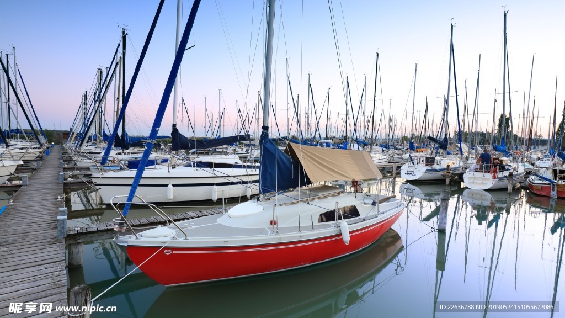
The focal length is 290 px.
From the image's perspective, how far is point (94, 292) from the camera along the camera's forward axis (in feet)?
22.5

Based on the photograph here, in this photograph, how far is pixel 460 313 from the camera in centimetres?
638

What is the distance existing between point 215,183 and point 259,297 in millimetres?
8712

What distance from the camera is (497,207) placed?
15.8 m

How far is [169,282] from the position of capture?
6215 millimetres

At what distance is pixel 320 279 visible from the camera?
7391mm

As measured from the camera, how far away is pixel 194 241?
5867mm

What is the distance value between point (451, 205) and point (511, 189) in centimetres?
597

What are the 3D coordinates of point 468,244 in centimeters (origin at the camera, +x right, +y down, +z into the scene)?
(652, 298, 1023)

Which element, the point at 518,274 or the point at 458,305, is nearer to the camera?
the point at 458,305

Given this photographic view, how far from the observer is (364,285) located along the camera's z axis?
7445 millimetres

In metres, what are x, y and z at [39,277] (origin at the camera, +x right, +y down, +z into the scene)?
(-4.38, 2.13, 5.26)

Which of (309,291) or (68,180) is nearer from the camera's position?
(309,291)

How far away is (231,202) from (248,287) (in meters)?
8.61

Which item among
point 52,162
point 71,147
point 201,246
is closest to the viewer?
point 201,246

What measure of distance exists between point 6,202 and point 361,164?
1648 cm

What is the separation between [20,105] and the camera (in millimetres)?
21172

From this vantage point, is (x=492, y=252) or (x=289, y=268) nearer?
(x=289, y=268)

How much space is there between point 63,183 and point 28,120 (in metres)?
15.4

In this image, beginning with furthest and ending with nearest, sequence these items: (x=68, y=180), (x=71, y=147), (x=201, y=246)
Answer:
(x=71, y=147), (x=68, y=180), (x=201, y=246)

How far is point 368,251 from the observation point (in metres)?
9.16

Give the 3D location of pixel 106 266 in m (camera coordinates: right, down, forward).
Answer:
(-4.89, 2.99, 8.13)

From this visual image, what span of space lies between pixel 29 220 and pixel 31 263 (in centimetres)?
319
